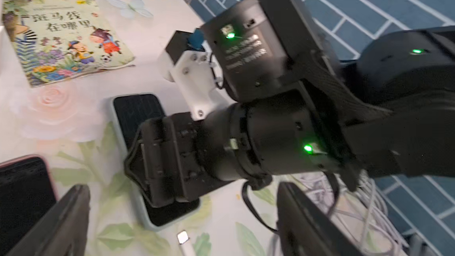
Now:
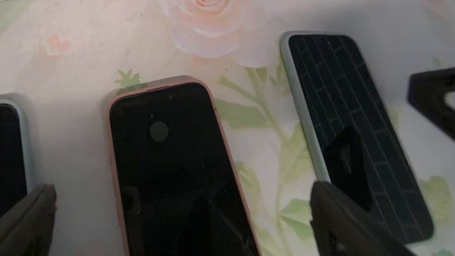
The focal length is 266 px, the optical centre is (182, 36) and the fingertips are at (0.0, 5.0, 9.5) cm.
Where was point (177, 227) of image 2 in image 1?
out of view
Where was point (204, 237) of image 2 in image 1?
out of view
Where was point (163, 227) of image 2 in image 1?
out of view
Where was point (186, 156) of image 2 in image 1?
[24, 211]
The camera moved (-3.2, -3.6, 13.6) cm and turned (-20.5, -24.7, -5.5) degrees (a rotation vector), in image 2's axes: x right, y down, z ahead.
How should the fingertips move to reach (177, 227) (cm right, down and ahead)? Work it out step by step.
Same point in image 1: out of view, so can't triangulate
Estimated depth ≈ 15.0 cm
Right of the camera ≈ -0.3 cm
Down from the camera ≈ 10.1 cm
From the fingertips = (right, down, depth) - fingertips = (-0.3, 10.1, 15.0) - (0.0, 5.0, 9.5) = (-0.3, 5.1, 5.5) cm
Is that point where the fingertips would close? no
